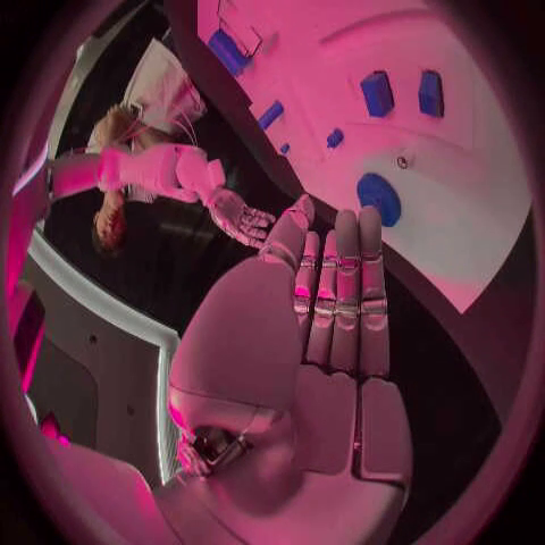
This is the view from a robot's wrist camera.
1. Tell me which of pixel x=214, y=186 and pixel x=287, y=119 is more distant from the lens. Answer in a sentence.
Pixel x=214, y=186 is more distant.
2. Pixel x=326, y=108 from pixel x=287, y=119, distance, in cm? A rough figure will do. Tell me briefly.
Close to 8 cm.
3. I'd like the distance from the camera to pixel x=311, y=147. I need it in cm. A rough figure will do. Tell me briefly.
Looks like 20 cm.
4. Distance of pixel x=326, y=108 from the lens, in cm? A rough figure will do. Tell me briefly.
Roughly 12 cm from the viewpoint.
5. How far back from the lens is pixel x=350, y=140, in cm? A rough figure will do. Tell me briefly.
About 13 cm from the camera.
